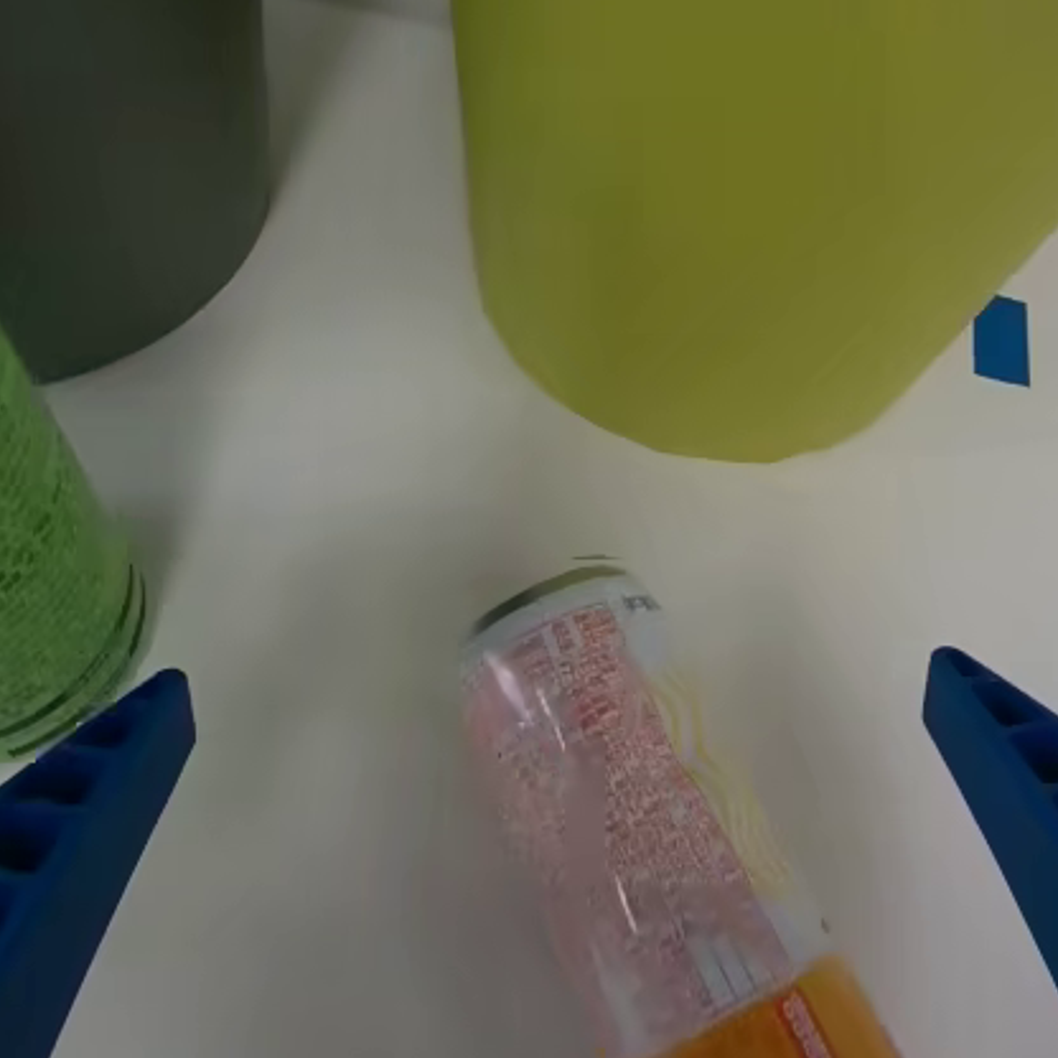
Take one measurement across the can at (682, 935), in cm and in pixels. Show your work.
Actual size ~ 4.7 cm
Edges: (579, 991), (792, 876)
Apparent size = sqrt((792 - 579)**2 + (991 - 876)**2) = 242 px
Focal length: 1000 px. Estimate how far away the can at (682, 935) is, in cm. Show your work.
Distance = focal length * actual size / apparent size = 1000 * 4.7 / 242 = 19.4 cm
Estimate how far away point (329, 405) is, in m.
0.29
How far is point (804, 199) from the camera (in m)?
0.20
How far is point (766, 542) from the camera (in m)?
0.28
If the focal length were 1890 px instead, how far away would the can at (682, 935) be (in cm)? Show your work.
Distance = focal length * actual size / apparent size = 1890 * 4.7 / 242 = 36.7 cm
